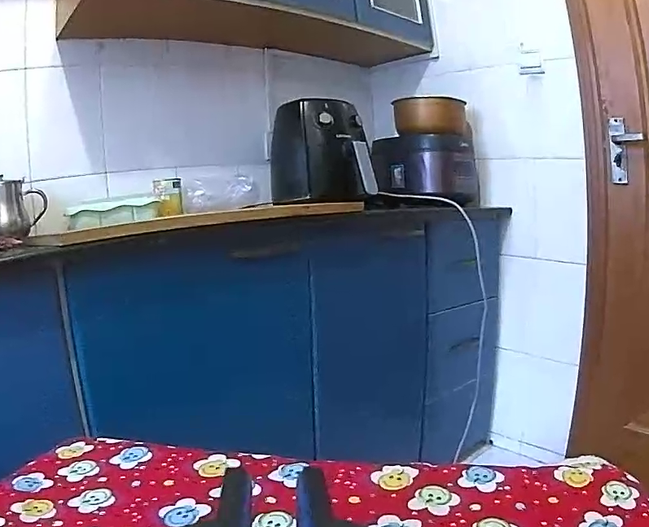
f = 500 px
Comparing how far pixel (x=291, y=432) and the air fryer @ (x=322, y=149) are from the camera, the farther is the air fryer @ (x=322, y=149).
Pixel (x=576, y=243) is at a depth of 130.9cm.
